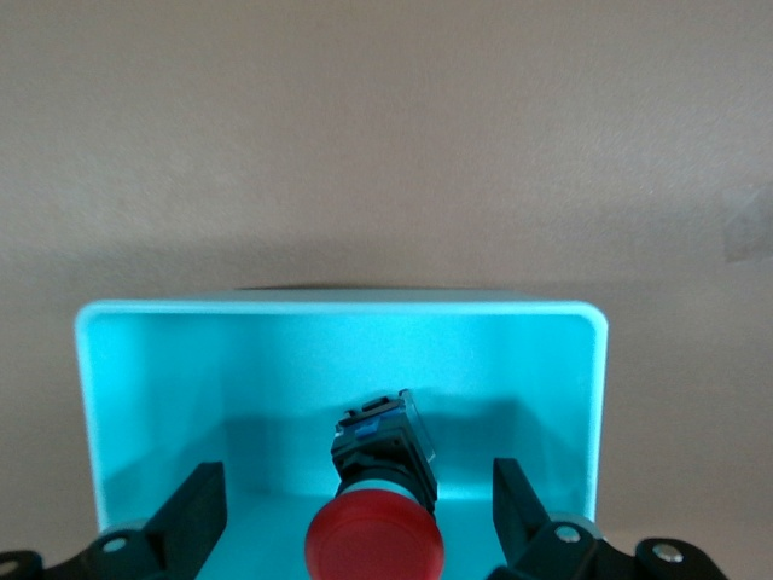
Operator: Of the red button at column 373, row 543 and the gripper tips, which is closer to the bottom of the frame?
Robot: the red button at column 373, row 543
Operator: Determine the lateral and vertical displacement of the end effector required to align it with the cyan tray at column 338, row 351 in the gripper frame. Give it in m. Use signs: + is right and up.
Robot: -0.012, 0.035
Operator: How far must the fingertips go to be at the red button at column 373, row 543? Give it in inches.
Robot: 1.6
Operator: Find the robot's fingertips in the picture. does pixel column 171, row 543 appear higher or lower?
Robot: lower
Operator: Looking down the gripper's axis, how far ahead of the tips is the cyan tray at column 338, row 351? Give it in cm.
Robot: 3.9
